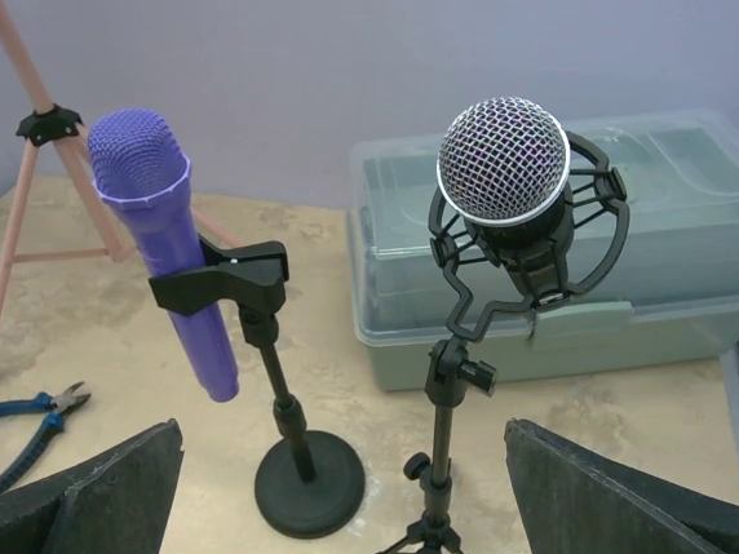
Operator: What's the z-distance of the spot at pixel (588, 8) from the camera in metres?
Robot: roughly 0.602 metres
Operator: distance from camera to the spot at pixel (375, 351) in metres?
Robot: roughly 0.556 metres
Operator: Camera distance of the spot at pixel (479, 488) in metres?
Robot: roughly 0.543 metres
